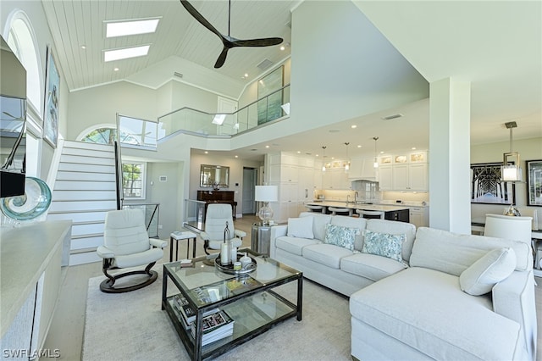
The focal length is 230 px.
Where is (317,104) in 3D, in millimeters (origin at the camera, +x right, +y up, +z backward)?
(1010, 1659, -4973)

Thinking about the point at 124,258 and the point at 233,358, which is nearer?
the point at 233,358

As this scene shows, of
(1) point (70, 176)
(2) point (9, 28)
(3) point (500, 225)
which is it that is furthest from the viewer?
(1) point (70, 176)

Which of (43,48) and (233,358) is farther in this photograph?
(43,48)

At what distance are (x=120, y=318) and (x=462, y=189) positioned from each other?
4.10m

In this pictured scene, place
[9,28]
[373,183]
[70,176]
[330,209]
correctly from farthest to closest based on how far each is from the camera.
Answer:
[373,183] > [330,209] > [70,176] > [9,28]

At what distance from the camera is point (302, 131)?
5.37 m

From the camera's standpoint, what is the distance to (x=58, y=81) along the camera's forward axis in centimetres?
513

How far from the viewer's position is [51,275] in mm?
2064

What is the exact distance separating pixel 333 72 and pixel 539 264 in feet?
16.0

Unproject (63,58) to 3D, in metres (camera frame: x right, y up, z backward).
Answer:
(-4.84, 2.85, -5.29)

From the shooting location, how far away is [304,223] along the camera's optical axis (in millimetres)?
3982

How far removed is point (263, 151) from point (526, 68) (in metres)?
6.59

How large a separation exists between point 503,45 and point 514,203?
5.42 metres

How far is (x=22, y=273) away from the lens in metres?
1.10

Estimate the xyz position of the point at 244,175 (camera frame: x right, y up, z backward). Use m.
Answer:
(-1.30, 0.23, -11.10)

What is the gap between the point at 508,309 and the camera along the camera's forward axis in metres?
1.52

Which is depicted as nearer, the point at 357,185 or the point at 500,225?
the point at 500,225

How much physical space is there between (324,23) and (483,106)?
11.4 feet

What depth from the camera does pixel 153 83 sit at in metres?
9.45

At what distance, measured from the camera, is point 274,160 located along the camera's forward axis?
8.33 metres

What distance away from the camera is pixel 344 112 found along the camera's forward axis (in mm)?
4402

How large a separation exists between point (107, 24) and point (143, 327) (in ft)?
18.5
